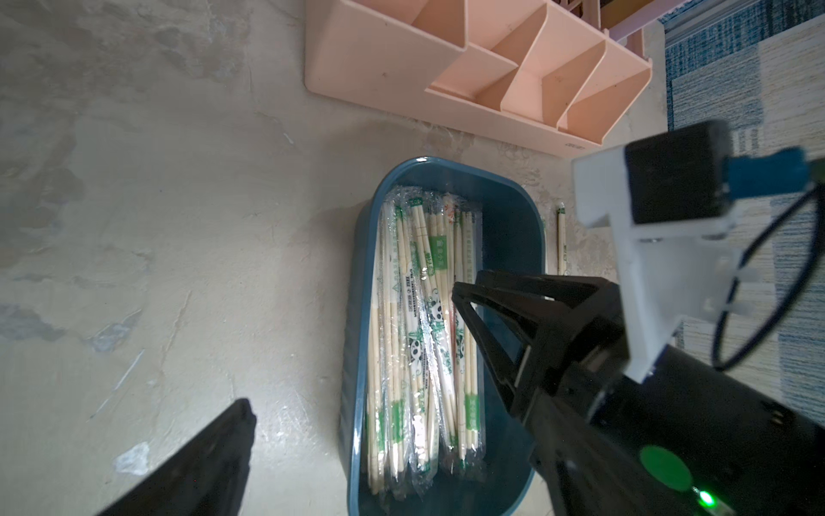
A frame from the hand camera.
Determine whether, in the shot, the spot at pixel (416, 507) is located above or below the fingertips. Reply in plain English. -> The spot at pixel (416, 507) appears below the fingertips in the shot.
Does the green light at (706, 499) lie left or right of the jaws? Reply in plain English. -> With the gripper as reference, the green light at (706, 499) sits to the right.
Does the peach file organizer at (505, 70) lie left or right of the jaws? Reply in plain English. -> With the gripper as reference, the peach file organizer at (505, 70) sits to the right.
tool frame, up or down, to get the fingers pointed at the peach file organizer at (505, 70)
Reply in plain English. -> In the gripper's own frame, the vertical direction toward the peach file organizer at (505, 70) is up.
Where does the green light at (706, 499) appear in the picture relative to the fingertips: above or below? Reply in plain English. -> In the picture, the green light at (706, 499) is below the fingertips.
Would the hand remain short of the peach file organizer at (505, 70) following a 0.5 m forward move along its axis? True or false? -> false
